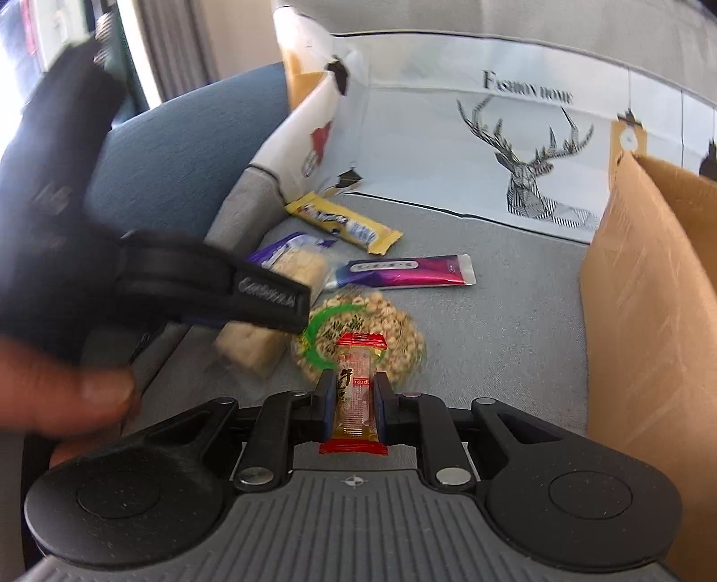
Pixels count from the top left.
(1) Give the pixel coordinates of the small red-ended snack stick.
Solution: (356,390)
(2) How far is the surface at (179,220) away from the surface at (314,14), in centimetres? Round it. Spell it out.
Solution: Thirty-nine centimetres
